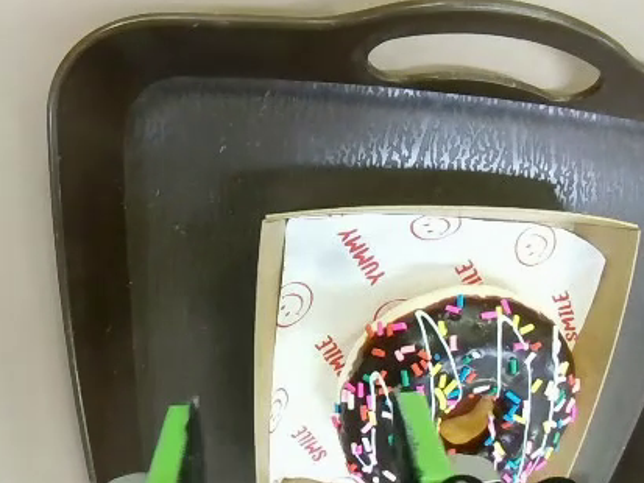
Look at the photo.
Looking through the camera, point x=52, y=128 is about 160 mm away.
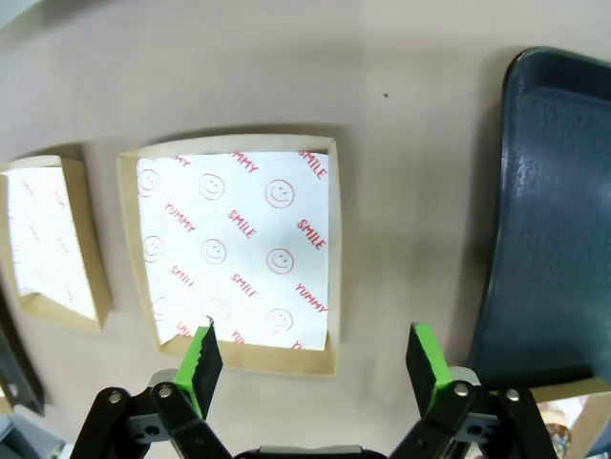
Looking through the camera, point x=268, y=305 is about 232 mm away.
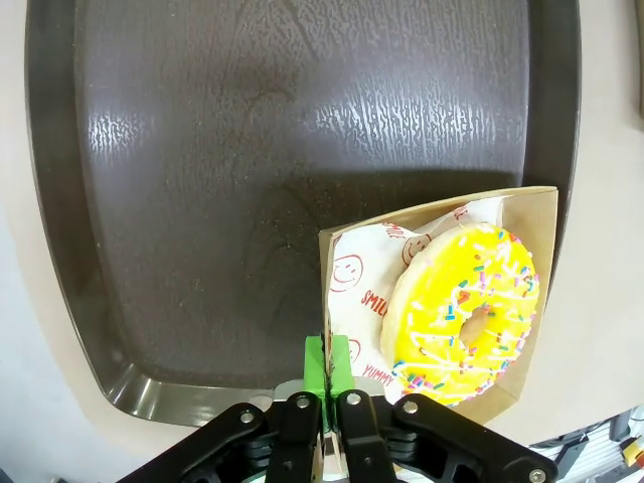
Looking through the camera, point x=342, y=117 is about 170 mm away.
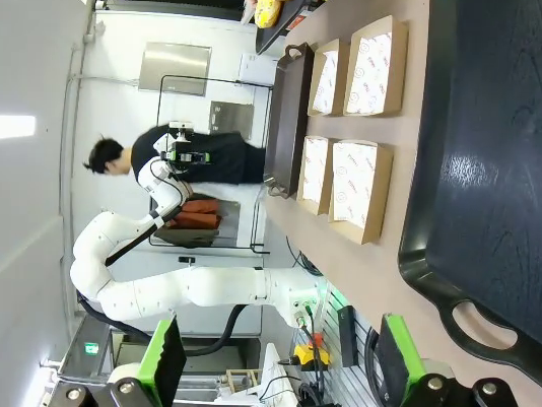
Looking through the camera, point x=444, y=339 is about 357 mm away.
